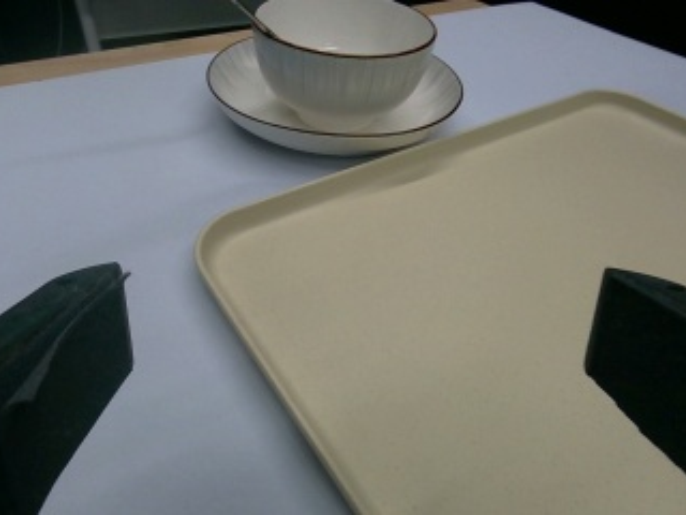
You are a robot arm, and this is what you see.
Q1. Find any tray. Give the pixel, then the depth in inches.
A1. (x=500, y=280), 9.6 inches

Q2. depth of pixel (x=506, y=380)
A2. approx. 7.9 inches

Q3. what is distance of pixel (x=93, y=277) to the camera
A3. approx. 3.1 inches

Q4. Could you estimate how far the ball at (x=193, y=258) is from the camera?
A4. The camera can't see the ball from here.

